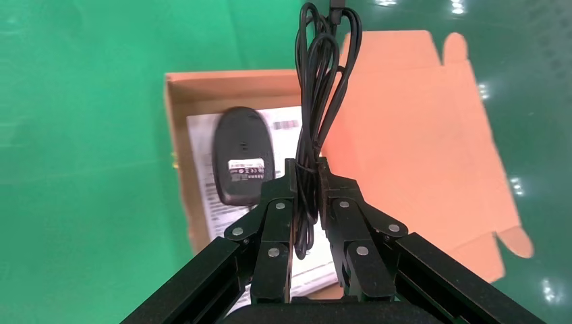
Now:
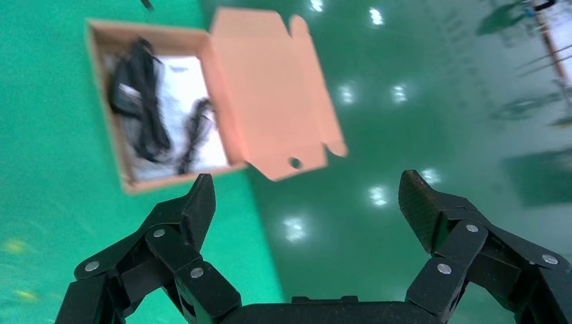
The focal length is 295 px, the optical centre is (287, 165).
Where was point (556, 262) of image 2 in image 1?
on the gripper
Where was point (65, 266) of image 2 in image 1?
out of view
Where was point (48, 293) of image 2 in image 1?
out of view
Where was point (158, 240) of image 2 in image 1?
on the gripper
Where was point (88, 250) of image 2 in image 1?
out of view
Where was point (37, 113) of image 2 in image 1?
[168, 264]
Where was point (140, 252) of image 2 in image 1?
on the gripper
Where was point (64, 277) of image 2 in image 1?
out of view
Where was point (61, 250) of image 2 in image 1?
out of view
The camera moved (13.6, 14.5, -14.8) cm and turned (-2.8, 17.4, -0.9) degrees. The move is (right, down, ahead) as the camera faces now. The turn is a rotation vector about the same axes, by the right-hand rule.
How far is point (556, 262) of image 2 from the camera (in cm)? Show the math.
In image 1: it moves with the camera, so can't triangulate
Depth by eye ≈ 8.7 cm
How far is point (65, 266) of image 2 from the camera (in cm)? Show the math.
In image 1: out of view, so can't triangulate
Depth by eye ≈ 37.2 cm
